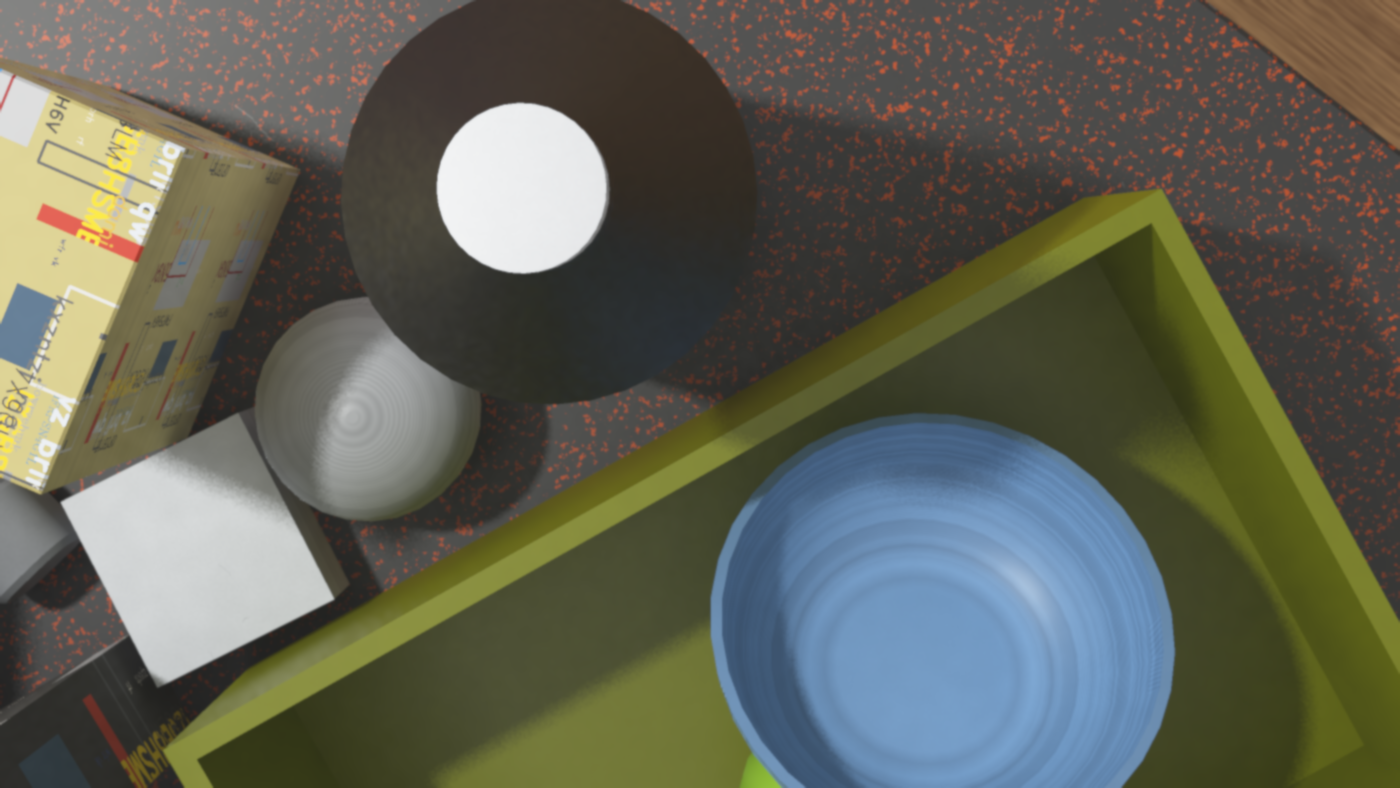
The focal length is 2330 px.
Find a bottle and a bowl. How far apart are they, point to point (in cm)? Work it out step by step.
Bottle: pixel (549, 197), depth: about 41.3 cm
Bowl: pixel (940, 615), depth: about 67.5 cm
Gap in the image plane: about 13.8 cm
Depth gap = 67.5 - 41.3 = 26.2 cm
Total distance = sqrt(gap in the image plane^2 + depth gap^2) = sqrt(13.8^2 + 26.2^2) = 29.6 cm
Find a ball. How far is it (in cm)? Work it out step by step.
Location: (361, 416)
Edge pixels: (273, 347), (443, 491)
Apparent span = sqrt((443 - 273)^2 + (491 - 347)^2) = 223 px
Real span: about 6.5 cm
Distance = focal length * real span / apparent span = 2330 * 6.5 / 223 = 67.9 cm
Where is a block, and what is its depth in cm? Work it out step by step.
Location: (204, 548)
Edge pixels: (110, 594), (299, 499)
Apparent span = sqrt((299 - 110)^2 + (594 - 499)^2) = 212 px
Real span: about 6.3 cm
Distance = focal length * real span / apparent span = 2330 * 6.3 / 212 = 69.2 cm
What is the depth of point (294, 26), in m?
0.720
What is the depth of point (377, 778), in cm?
73.2
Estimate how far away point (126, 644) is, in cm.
71.4
